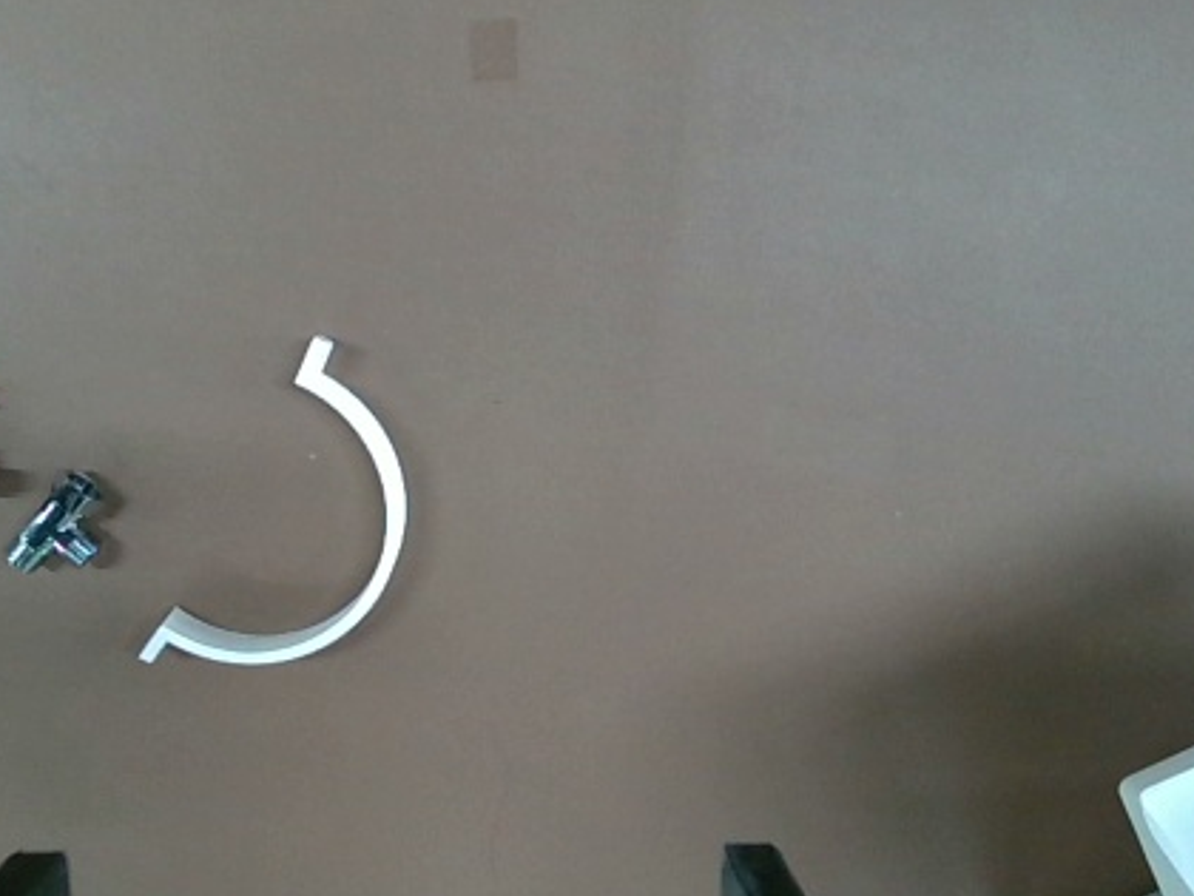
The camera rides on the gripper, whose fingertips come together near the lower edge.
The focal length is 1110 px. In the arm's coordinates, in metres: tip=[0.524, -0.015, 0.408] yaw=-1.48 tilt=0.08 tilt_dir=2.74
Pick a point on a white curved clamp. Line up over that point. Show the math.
White curved clamp: at (183, 630)
Where the gripper would land: (484, 447)
Error right in the image: about -0.159 m
Error up in the image: about -0.092 m
Image right, in the arm's axes = (cos(yaw), sin(yaw)) = (cos(-1.48), sin(-1.48)) = (0.091, -0.996)
Image up, in the arm's axes = (-sin(yaw), cos(yaw)) = (0.996, 0.091)
Move = error right * image right + error up * image up = -0.159 * (0.091, -0.996) + (-0.092) * (0.996, 0.091) = (-0.106, 0.150) m
Goal = tip + move = (0.524, -0.015) + (-0.106, 0.150) = (0.418, 0.135) m
Distance to move = sqrt((-0.106)^2 + 0.150^2) = 0.184 m
Already lined up (within 0.02 m)? 0.184 >= 0.02, so no
